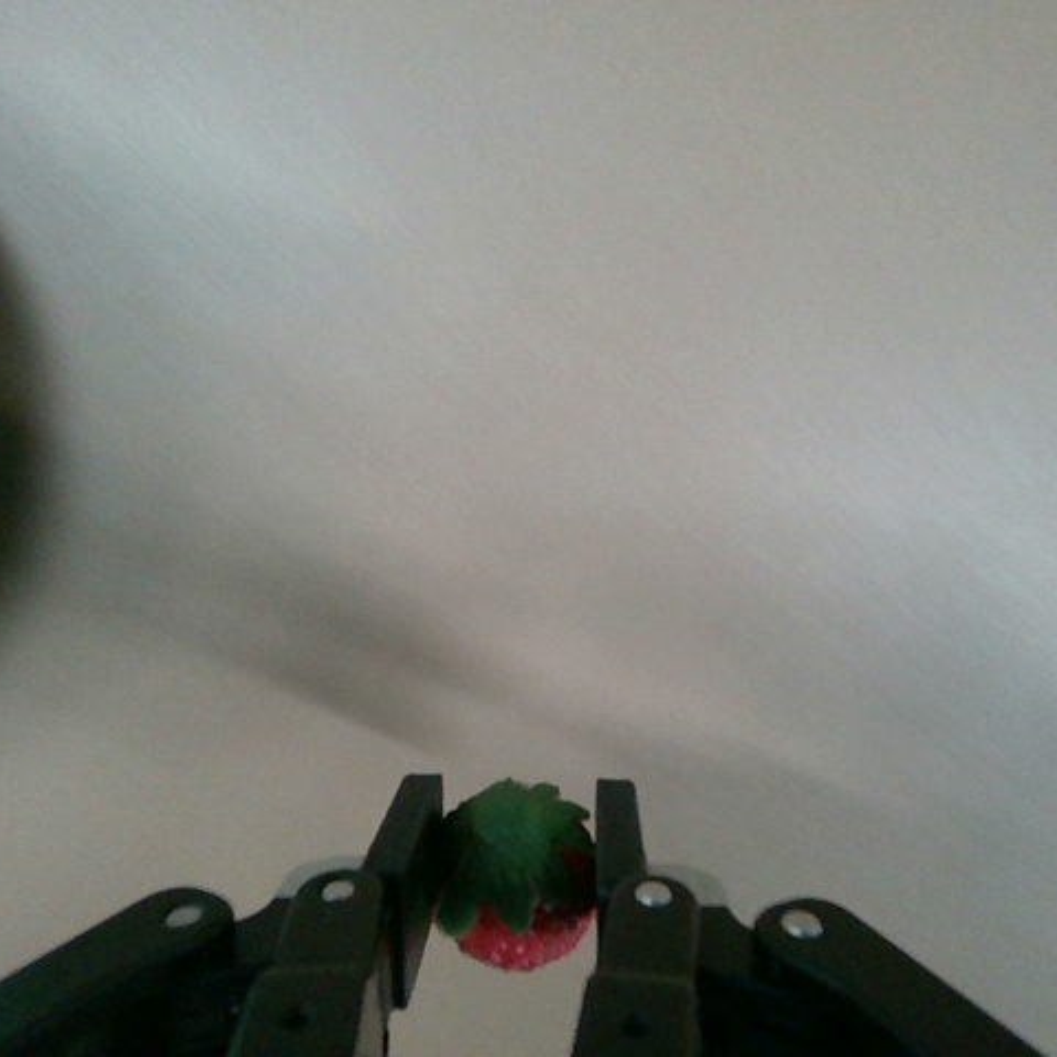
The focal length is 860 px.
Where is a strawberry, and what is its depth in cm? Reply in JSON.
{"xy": [516, 897], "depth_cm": 13.6}
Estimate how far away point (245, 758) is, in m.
0.234
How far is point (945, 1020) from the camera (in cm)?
9.2
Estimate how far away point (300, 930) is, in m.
0.108
